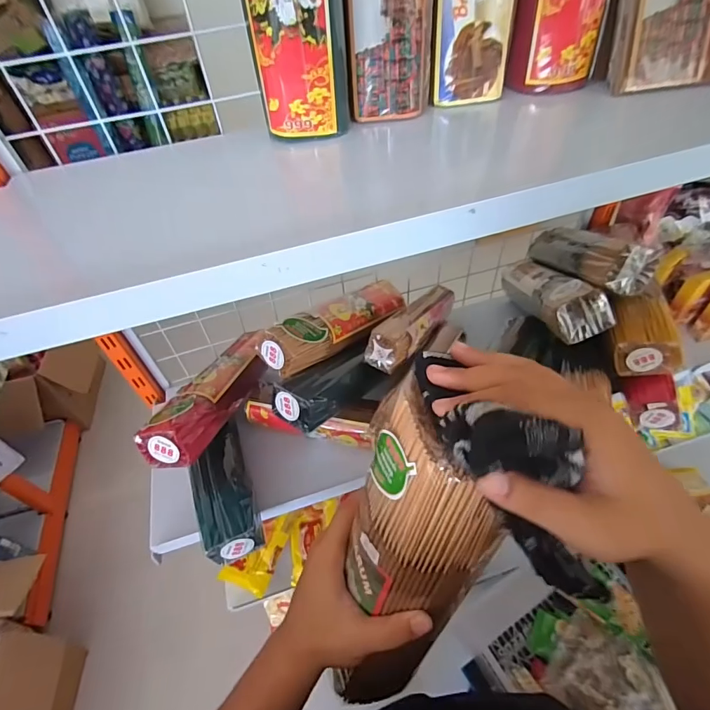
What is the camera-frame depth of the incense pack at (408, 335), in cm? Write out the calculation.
Edges: (367, 363), (450, 290)
True size across the line of sight ~ 18.0 cm
Size in pixels = sqrt((450 - 367)**2 + (363 - 290)**2) = 111 px
Focal length ~ 420 px
Depth = focal length * true size / size in pixels = 420 * 18.0 / 111 = 68.1 cm
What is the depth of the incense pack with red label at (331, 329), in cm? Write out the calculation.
Edges: (262, 360), (400, 292)
True size across the line of sight ~ 22.8 cm
Size in pixels = sqrt((400 - 262)**2 + (360 - 292)**2) = 154 px
Depth = focal length * true size / size in pixels = 420 * 22.8 / 154 = 62.2 cm
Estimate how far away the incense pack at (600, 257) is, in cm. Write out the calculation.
Edges: (533, 239), (653, 277)
True size across the line of sight ~ 18.9 cm
Size in pixels = sqrt((653 - 533)**2 + (277 - 239)**2) = 126 px
Depth = focal length * true size / size in pixels = 420 * 18.9 / 126 = 63.0 cm
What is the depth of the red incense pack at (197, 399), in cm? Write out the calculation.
Edges: (266, 336), (144, 459)
True size across the line of sight ~ 25.1 cm
Size in pixels = sqrt((266 - 144)**2 + (459 - 336)**2) = 173 px
Depth = focal length * true size / size in pixels = 420 * 25.1 / 173 = 60.9 cm
